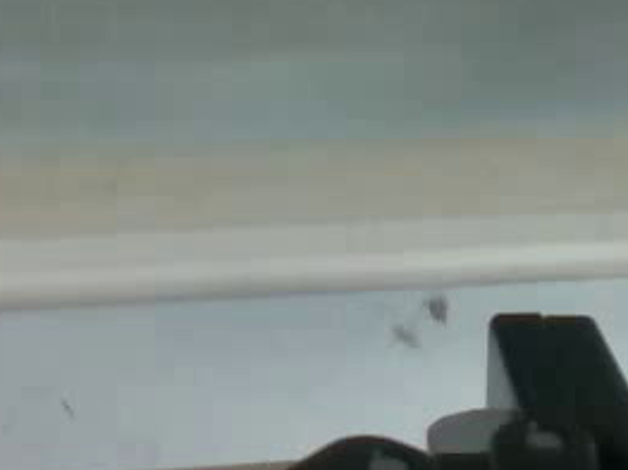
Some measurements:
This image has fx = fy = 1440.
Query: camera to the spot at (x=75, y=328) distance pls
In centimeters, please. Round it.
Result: Somewhere near 37 cm.
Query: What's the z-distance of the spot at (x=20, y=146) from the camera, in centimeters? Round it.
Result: 39 cm.
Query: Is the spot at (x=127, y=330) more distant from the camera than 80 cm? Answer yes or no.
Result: no
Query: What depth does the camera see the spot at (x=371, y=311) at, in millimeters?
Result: I'd estimate 376 mm.
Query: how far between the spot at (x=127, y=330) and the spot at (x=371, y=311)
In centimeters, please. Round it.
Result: Straight line: 6 cm.
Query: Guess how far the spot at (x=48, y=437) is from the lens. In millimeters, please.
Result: It's 355 mm away.
